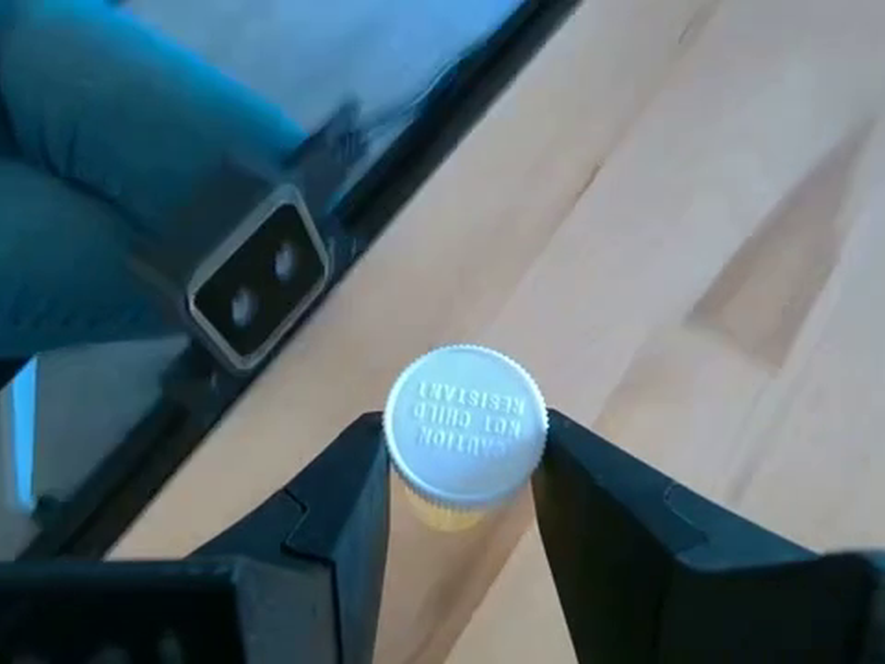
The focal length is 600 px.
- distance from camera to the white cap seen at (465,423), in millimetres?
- 93 mm.
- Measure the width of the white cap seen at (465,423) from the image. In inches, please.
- roughly 1.0 in
